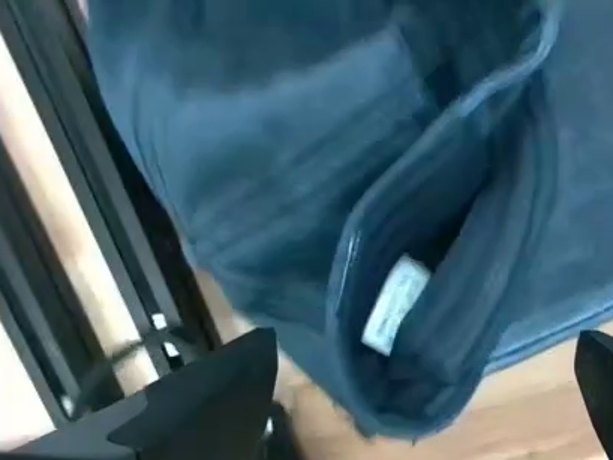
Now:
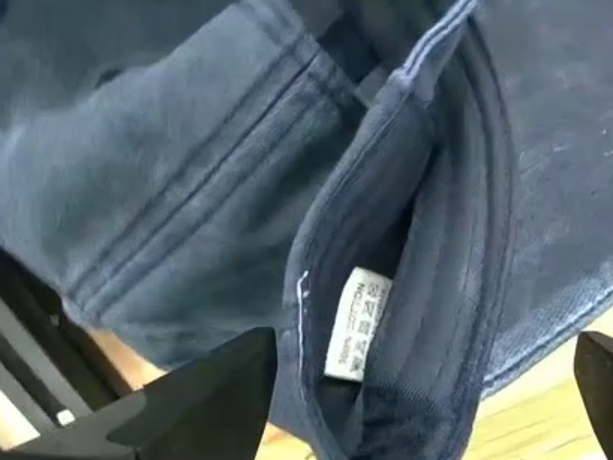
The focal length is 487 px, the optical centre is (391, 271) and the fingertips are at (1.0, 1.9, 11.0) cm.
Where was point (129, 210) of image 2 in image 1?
[254, 182]
